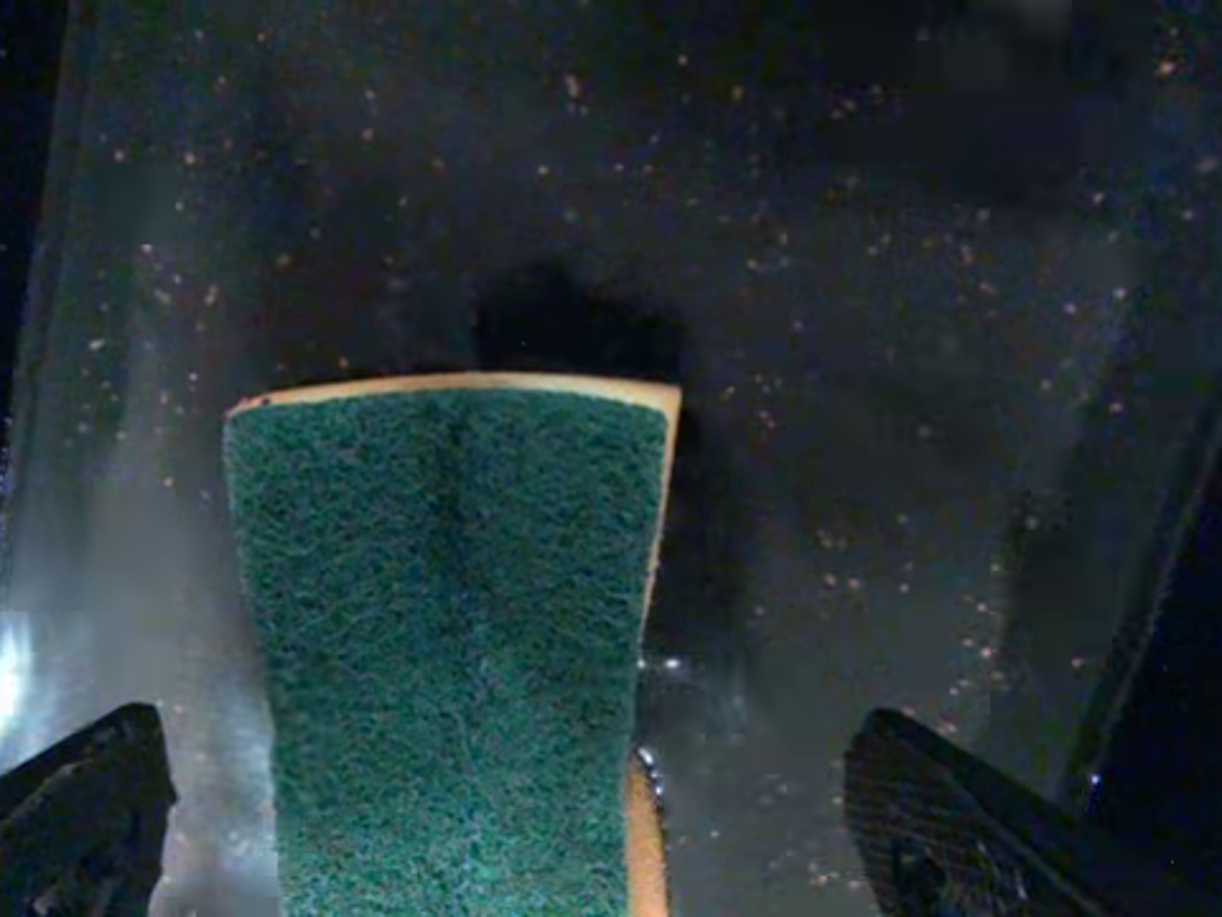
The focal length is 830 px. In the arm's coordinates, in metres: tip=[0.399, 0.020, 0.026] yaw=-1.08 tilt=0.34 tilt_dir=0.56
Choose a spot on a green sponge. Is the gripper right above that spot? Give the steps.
Green sponge: pixel (449, 635)
Where the gripper would land: (502, 711)
Error right in the picture ≈ -0.007 m
Error up in the picture ≈ 0.010 m
Picture right, in the arm's axes = (cos(yaw), sin(yaw)) = (cos(-1.08), sin(-1.08)) = (0.471, -0.882)
Picture up, in the arm's axes = (-sin(yaw), cos(yaw)) = (0.882, 0.471)
Move = error right × picture right + error up × picture up = -0.007 × (0.471, -0.882) + 0.010 × (0.882, 0.471) = (0.006, 0.011) m
New position = tip + move = (0.399, 0.020) + (0.006, 0.011) = (0.405, 0.031) m
Length of the move = √(0.006² + 0.011²) = 0.013 m
Lined up (within 0.02 m)? 0.013 < 0.02, so yes
